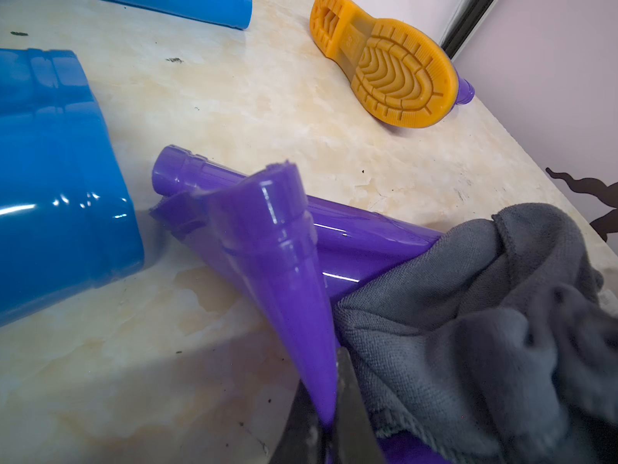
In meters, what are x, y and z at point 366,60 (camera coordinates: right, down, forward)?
(0.067, -0.185, 0.290)

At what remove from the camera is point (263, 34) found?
1.016 feet

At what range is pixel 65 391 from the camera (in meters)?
0.100

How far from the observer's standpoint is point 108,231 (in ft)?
0.326

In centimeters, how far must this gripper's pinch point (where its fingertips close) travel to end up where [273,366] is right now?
4.1

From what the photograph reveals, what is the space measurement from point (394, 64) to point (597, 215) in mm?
478

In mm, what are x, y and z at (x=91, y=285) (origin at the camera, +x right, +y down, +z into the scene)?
(-87, 20, 109)

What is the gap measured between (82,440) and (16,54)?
0.159 m

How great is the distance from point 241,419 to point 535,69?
744 millimetres

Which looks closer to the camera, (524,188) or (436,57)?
(436,57)

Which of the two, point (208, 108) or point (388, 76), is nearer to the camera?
point (208, 108)

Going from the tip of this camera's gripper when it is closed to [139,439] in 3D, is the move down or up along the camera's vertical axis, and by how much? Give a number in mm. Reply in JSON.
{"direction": "down", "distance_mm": 24}

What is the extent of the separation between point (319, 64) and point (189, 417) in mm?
353

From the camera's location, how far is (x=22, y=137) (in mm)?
90

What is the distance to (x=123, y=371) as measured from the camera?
0.357 feet

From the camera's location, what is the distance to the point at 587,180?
0.444 metres

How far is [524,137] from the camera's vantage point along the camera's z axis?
0.528 meters

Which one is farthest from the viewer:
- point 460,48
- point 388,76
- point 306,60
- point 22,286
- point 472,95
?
point 460,48

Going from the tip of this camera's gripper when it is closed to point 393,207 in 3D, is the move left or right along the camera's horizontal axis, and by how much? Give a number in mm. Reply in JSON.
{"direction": "right", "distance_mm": 71}

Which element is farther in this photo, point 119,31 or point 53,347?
point 119,31

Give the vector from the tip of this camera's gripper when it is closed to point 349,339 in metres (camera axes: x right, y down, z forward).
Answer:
(0.014, -0.002, 0.021)

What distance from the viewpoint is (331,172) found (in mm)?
222

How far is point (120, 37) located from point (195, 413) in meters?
0.258

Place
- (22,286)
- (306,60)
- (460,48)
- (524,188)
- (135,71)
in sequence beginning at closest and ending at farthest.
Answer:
(22,286)
(135,71)
(306,60)
(524,188)
(460,48)

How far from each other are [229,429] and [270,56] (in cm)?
31.6

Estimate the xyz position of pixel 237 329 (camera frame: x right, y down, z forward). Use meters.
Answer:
(-0.035, 0.045, 0.132)

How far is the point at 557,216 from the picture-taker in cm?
16.0
